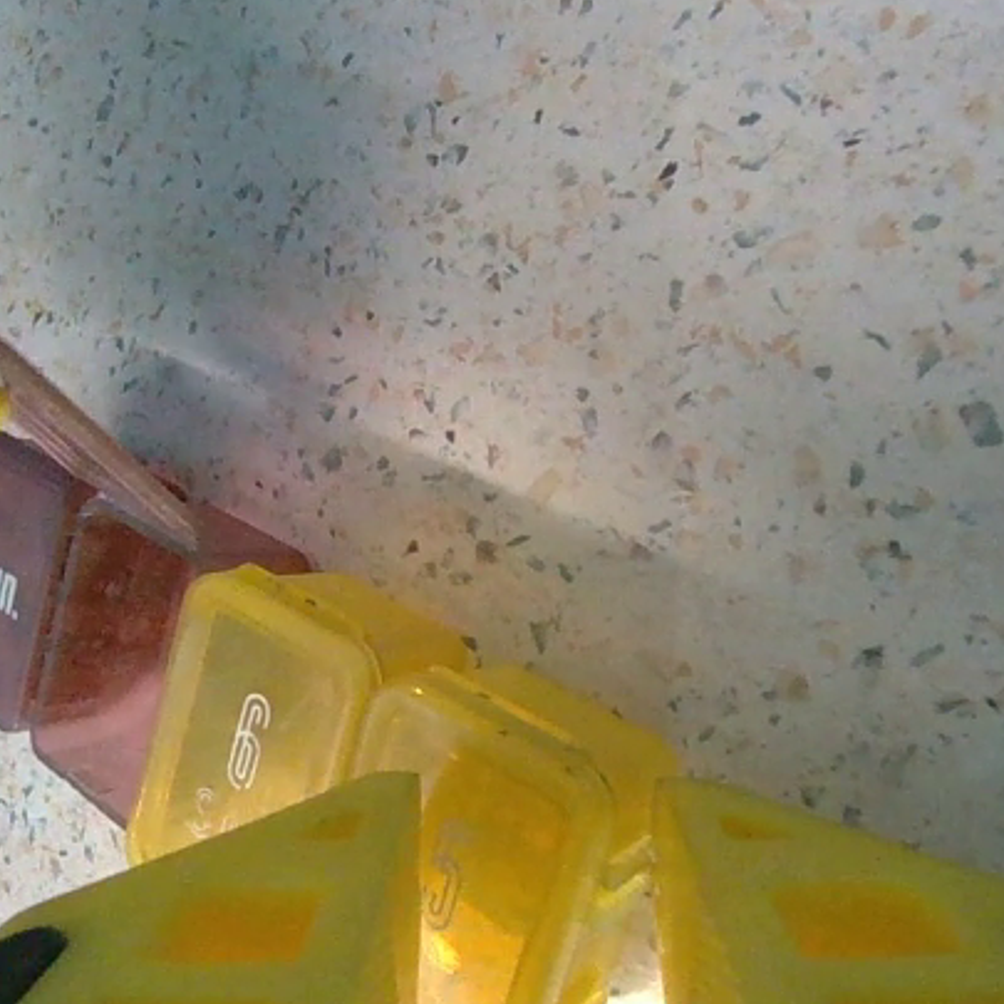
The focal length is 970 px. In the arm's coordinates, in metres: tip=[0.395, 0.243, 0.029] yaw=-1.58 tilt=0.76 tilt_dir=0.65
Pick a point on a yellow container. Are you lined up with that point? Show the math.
Yellow container: at (251, 717)
Spot straight below the gripper: (541, 826)
Offset right in the image ≈ -0.034 m
Offset up in the image ≈ 0.009 m
Image right, in the arm's axes = (cos(yaw), sin(yaw)) = (cos(-1.58), sin(-1.58)) = (-0.009, -1.000)
Image up, in the arm's axes = (-sin(yaw), cos(yaw)) = (1.000, -0.009)
Move = offset right × image right + offset up × image up = -0.034 × (-0.009, -1.000) + 0.009 × (1.000, -0.009) = (0.009, 0.034) m
Goal = tip + move = (0.395, 0.243) + (0.009, 0.034) = (0.404, 0.277) m
Distance to move = √(0.009² + 0.034²) = 0.035 m
Lined up (within 0.02 m)? 0.035 ≥ 0.02, so no
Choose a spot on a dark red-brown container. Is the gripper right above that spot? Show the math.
Dark red-brown container: at (40, 606)
Spot straight below the gripper: (541, 826)
Offset right in the image ≈ -0.074 m
Offset up in the image ≈ 0.020 m
Image right, in the arm's axes = (cos(yaw), sin(yaw)) = (cos(-1.58), sin(-1.58)) = (-0.009, -1.000)
Image up, in the arm's axes = (-sin(yaw), cos(yaw)) = (1.000, -0.009)
Move = offset right × image right + offset up × image up = -0.074 × (-0.009, -1.000) + 0.020 × (1.000, -0.009) = (0.021, 0.074) m
Goal = tip + move = (0.395, 0.243) + (0.021, 0.074) = (0.416, 0.317) m
Distance to move = √(0.021² + 0.074²) = 0.077 m
Lined up (within 0.02 m)? 0.077 ≥ 0.02, so no
